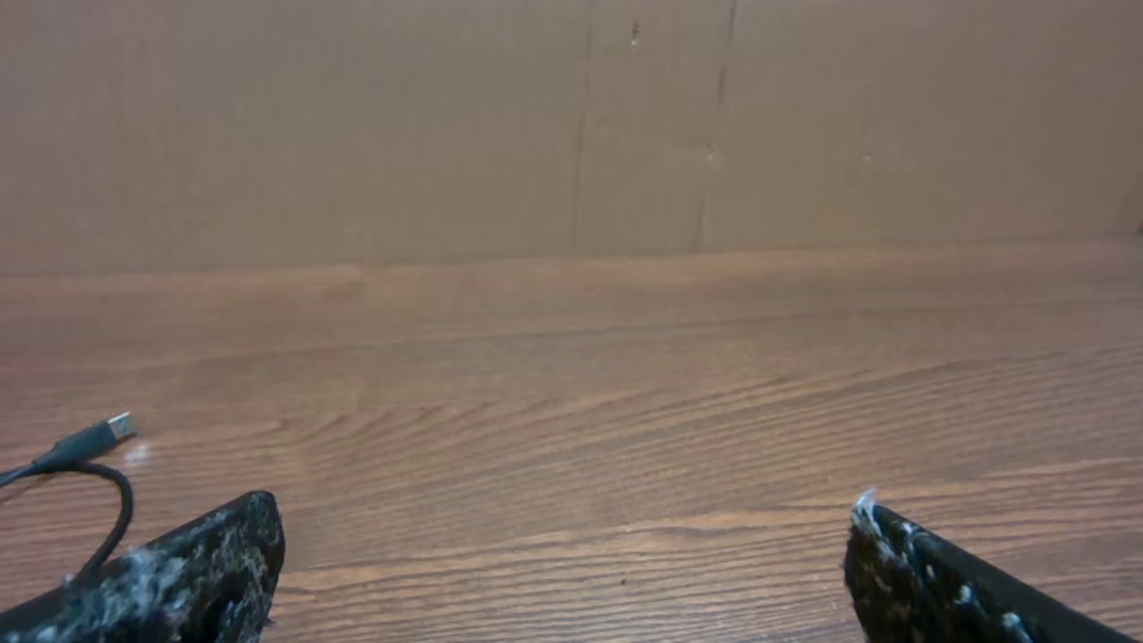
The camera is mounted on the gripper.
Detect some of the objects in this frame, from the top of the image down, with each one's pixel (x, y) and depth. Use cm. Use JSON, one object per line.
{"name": "brown cardboard sheet", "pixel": [136, 134], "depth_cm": 50.3}
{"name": "black USB cable", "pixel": [74, 452], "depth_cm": 33.0}

